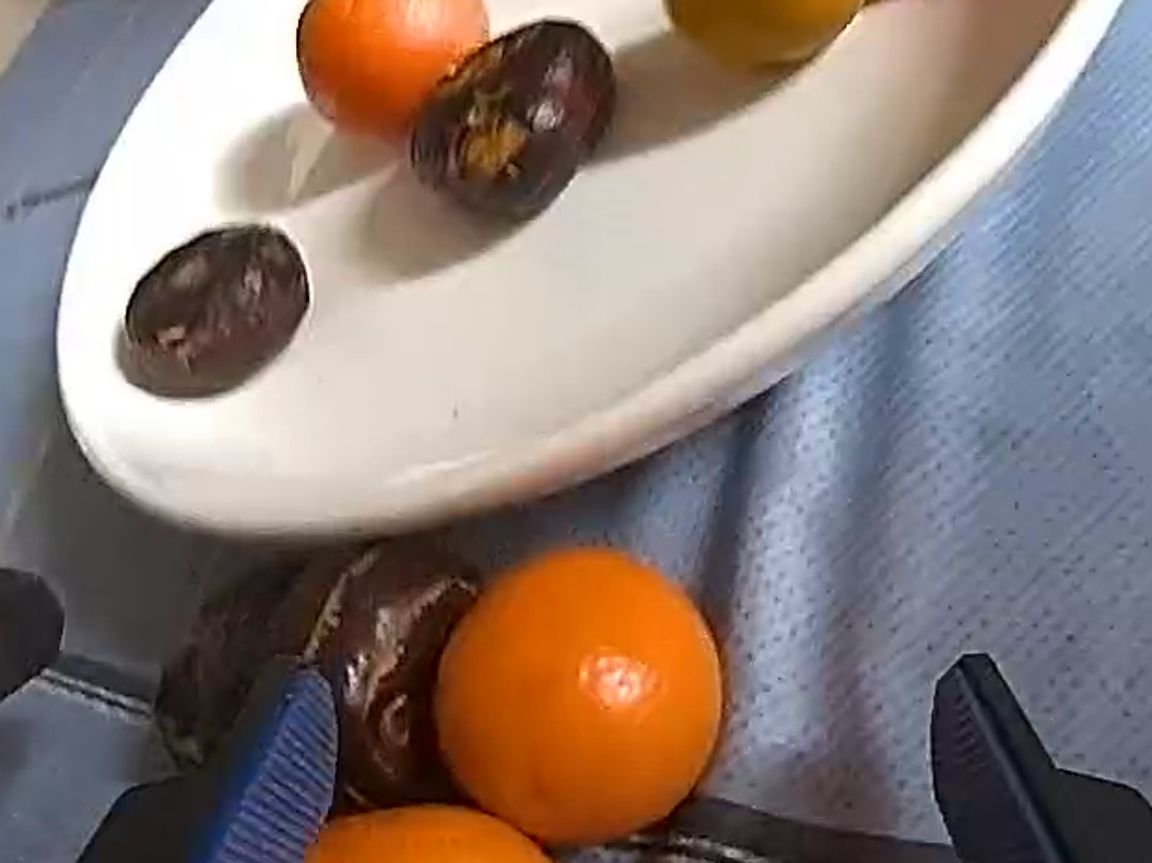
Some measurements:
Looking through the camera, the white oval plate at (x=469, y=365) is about 20.2 centimeters away.
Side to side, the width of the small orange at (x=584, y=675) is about 3.4 centimeters.
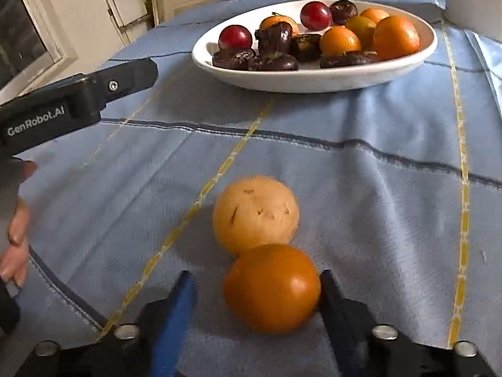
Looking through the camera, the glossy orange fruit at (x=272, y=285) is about 10.1 centimeters away.
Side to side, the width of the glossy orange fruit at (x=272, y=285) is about 3.5 centimeters.
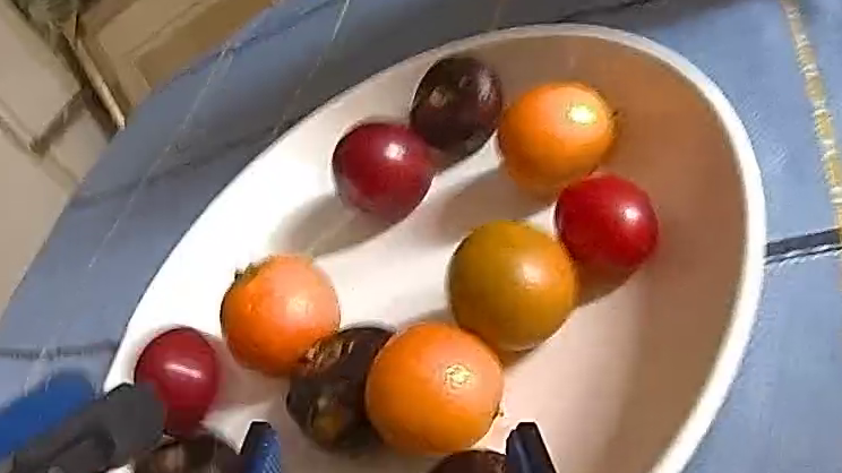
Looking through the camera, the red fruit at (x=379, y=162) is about 26.8 centimeters away.
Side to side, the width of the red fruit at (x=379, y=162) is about 4.0 centimeters.
